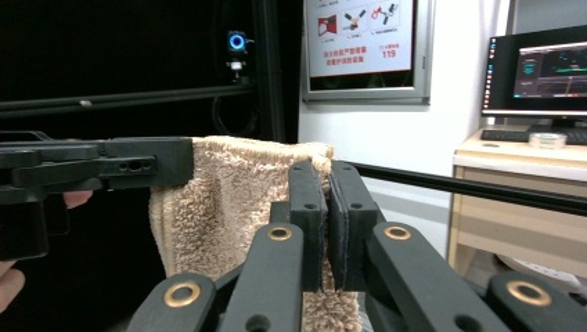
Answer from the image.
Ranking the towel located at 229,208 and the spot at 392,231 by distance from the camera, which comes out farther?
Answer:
towel located at 229,208
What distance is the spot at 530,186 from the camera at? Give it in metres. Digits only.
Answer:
1.028
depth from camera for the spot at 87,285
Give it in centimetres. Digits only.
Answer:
117.6
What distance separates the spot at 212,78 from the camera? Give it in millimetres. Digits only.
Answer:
1288
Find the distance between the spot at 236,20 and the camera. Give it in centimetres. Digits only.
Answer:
131.4
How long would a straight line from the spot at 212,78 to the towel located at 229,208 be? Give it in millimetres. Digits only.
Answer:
1248
